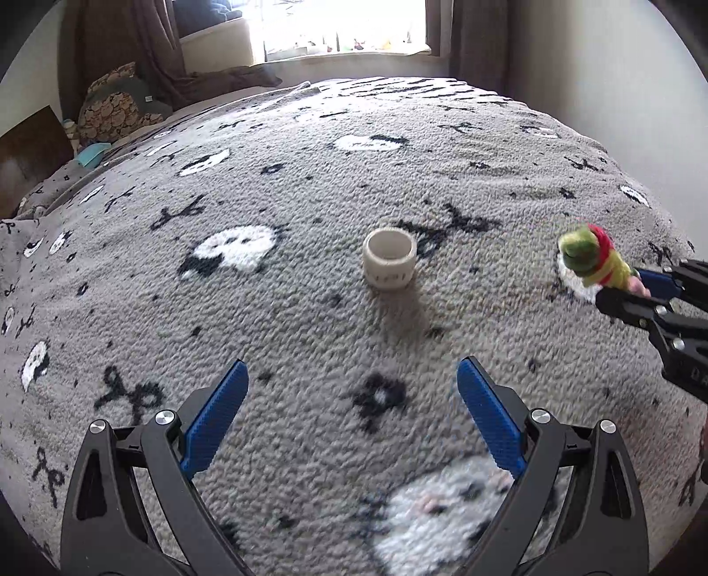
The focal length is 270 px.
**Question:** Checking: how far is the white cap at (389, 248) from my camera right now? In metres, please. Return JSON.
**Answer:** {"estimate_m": 0.178}

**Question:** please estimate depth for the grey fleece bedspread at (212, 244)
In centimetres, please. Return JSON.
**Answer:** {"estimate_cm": 21.9}

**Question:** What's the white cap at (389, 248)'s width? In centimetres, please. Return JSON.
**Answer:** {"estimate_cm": 3.2}

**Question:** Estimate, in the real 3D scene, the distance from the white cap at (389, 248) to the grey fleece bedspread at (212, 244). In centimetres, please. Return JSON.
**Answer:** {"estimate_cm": 15.6}

